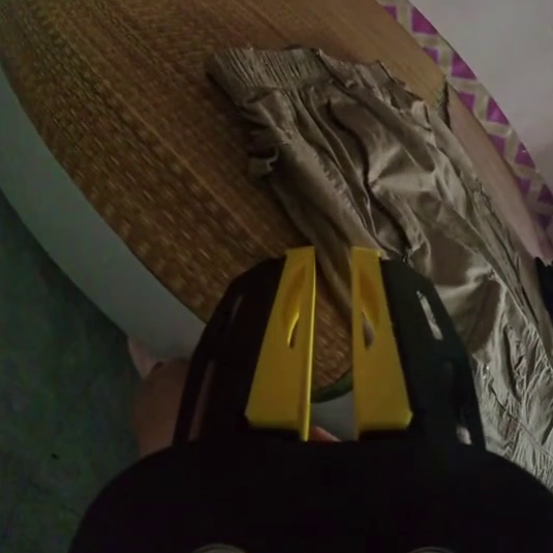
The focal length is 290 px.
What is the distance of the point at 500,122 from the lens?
1559mm

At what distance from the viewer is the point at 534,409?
516 millimetres

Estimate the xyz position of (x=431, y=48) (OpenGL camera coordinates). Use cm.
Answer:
(101.5, 160.6, -142.6)

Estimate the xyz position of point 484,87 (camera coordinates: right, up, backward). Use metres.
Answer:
(1.458, 1.378, -1.445)

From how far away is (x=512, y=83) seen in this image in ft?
4.31

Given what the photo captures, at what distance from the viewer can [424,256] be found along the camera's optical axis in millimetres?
412

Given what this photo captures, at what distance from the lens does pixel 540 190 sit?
5.707 ft

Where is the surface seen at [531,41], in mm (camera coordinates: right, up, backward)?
(1663, 1607, -1016)

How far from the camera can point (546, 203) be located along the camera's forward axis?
177.8cm

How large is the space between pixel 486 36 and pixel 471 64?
0.24 metres

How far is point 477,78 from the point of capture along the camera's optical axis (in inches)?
56.17

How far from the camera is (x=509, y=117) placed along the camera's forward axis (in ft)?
4.92

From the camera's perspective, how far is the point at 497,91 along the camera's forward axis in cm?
141.5
